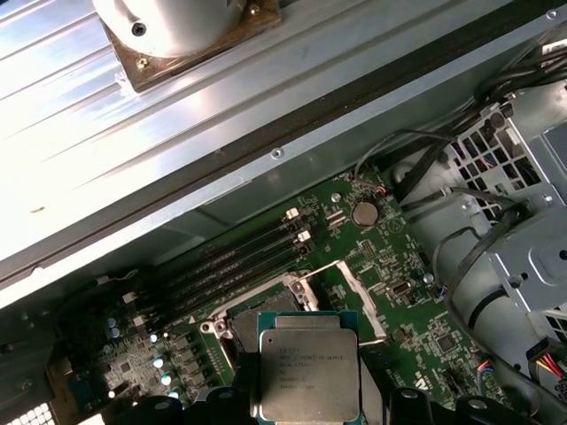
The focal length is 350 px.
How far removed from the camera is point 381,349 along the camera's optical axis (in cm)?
28.3

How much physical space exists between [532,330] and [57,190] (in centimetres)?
43.6

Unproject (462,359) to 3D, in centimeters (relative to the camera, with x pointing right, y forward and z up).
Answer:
(14.3, 27.8, -11.5)

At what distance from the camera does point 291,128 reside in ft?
0.501

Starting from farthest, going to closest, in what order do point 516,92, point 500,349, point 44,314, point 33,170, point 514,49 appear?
point 33,170, point 500,349, point 44,314, point 516,92, point 514,49

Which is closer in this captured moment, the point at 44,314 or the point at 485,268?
the point at 44,314

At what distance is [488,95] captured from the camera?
0.242m

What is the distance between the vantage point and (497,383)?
10.87 inches

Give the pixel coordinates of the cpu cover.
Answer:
[362, 295]

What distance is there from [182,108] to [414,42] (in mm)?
223

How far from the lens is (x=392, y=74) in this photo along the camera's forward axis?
155 millimetres

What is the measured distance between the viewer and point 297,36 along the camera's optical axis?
0.327 m

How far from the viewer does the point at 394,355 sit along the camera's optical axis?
0.281 m

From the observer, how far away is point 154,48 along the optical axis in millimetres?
314

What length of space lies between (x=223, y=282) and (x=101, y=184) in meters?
0.147

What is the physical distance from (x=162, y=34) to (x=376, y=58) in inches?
7.57

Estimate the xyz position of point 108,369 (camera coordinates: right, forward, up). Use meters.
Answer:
(-0.145, 0.287, -0.126)

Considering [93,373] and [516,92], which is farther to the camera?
[93,373]
